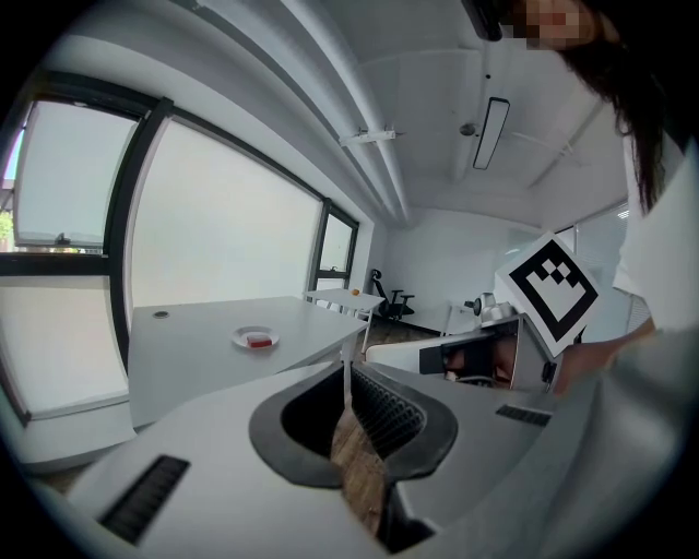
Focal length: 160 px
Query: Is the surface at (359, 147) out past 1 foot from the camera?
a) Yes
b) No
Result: a) Yes
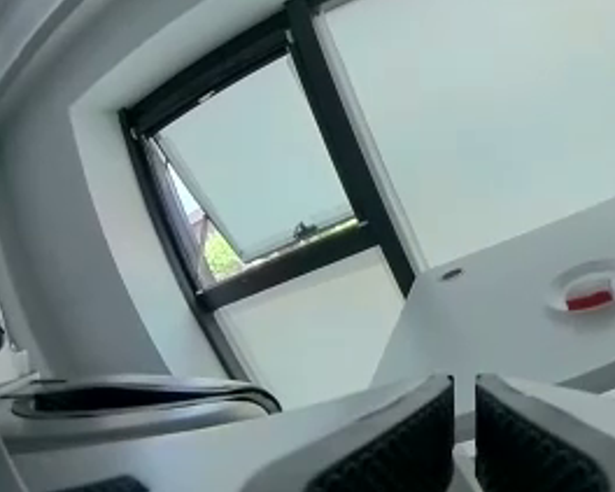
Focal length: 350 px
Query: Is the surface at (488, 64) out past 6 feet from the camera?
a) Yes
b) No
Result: b) No
